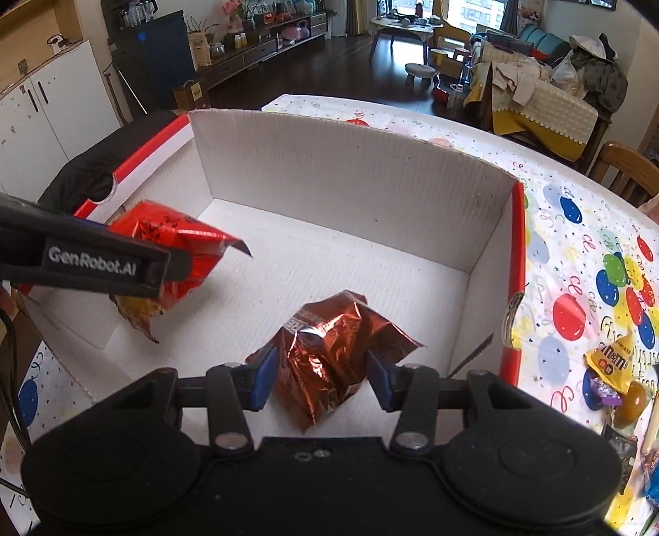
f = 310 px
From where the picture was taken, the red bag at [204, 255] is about 6.9 in away.
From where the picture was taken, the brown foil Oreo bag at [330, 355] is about 5.9 in away.
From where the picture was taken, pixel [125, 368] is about 8.4 in away.
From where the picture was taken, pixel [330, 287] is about 9.9 in away.
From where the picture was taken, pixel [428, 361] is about 8.4 in away.
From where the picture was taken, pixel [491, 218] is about 7.8 in away.
